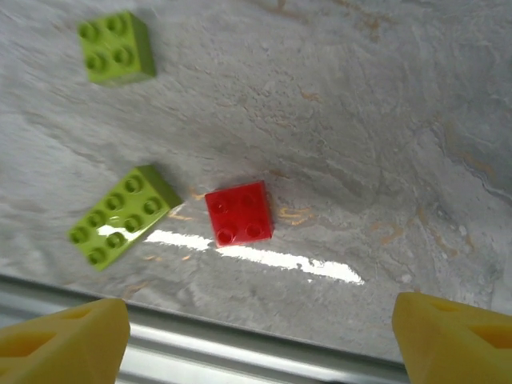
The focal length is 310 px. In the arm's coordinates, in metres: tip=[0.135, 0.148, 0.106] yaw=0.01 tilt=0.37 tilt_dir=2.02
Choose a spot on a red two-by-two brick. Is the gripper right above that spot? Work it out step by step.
Red two-by-two brick: at (238, 213)
Going straight down, the gripper lands at: (284, 233)
Error right in the picture ≈ -0.024 m
Error up in the picture ≈ 0.016 m
Picture right, in the arm's axes = (cos(yaw), sin(yaw)) = (cos(0.01), sin(0.01)) = (1.000, 0.010)
Picture up, in the arm's axes = (-sin(yaw), cos(yaw)) = (-0.010, 1.000)
Move = error right × picture right + error up × picture up = -0.024 × (1.000, 0.010) + 0.016 × (-0.010, 1.000) = (-0.024, 0.016) m
Goal = tip + move = (0.135, 0.148) + (-0.024, 0.016) = (0.111, 0.164) m
Length of the move = √((-0.024)² + 0.016²) = 0.029 m
Lined up (within 0.02 m)? 0.029 ≥ 0.02, so no
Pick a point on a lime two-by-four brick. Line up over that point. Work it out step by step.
Lime two-by-four brick: at (120, 214)
Going straight down, the gripper lands at: (284, 233)
Error right in the picture ≈ -0.094 m
Error up in the picture ≈ 0.014 m
Picture right, in the arm's axes = (cos(yaw), sin(yaw)) = (cos(0.01), sin(0.01)) = (1.000, 0.010)
Picture up, in the arm's axes = (-sin(yaw), cos(yaw)) = (-0.010, 1.000)
Move = error right × picture right + error up × picture up = -0.094 × (1.000, 0.010) + 0.014 × (-0.010, 1.000) = (-0.094, 0.013) m
Goal = tip + move = (0.135, 0.148) + (-0.094, 0.013) = (0.041, 0.161) m
Length of the move = √((-0.094)² + 0.013²) = 0.095 m
Lined up to begin with (within 0.02 m)? 0.095 ≥ 0.02, so no
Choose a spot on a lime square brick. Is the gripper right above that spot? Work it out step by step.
Lime square brick: at (116, 46)
Going straight down, the gripper lands at: (284, 233)
Error right in the picture ≈ -0.087 m
Error up in the picture ≈ 0.106 m
Picture right, in the arm's axes = (cos(yaw), sin(yaw)) = (cos(0.01), sin(0.01)) = (1.000, 0.010)
Picture up, in the arm's axes = (-sin(yaw), cos(yaw)) = (-0.010, 1.000)
Move = error right × picture right + error up × picture up = -0.087 × (1.000, 0.010) + 0.106 × (-0.010, 1.000) = (-0.088, 0.105) m
Goal = tip + move = (0.135, 0.148) + (-0.088, 0.105) = (0.047, 0.253) m
Length of the move = √((-0.088)² + 0.105²) = 0.137 m
Lined up (within 0.02 m)? 0.137 ≥ 0.02, so no
